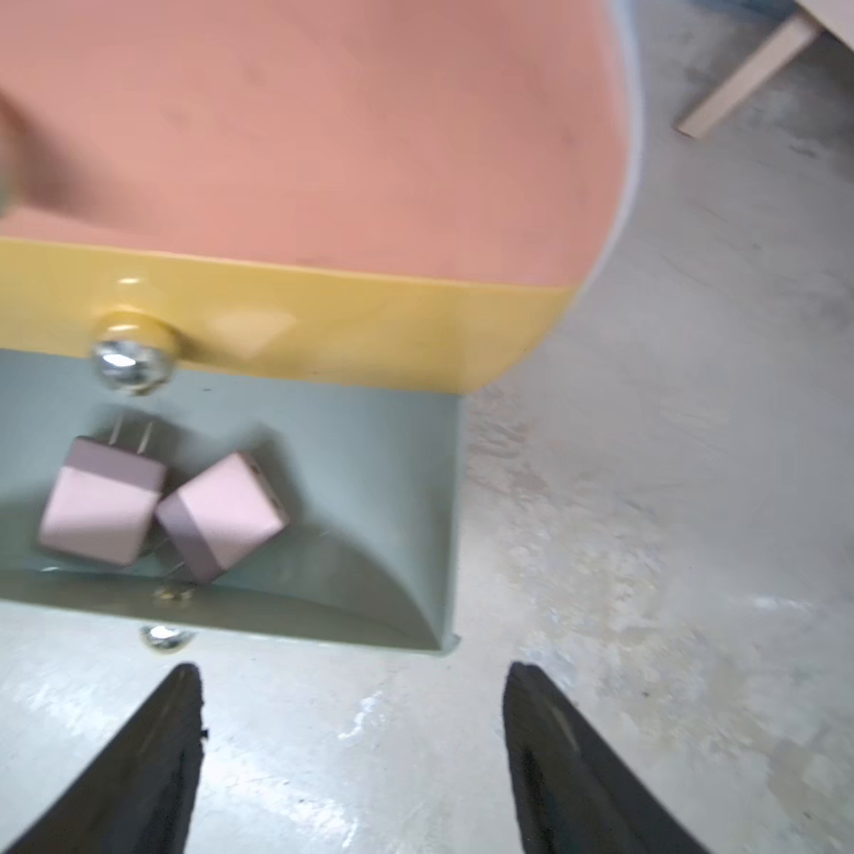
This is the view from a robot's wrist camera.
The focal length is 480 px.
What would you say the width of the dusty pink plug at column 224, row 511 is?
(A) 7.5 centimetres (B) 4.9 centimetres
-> B
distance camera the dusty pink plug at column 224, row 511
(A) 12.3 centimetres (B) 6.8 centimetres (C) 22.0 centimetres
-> C
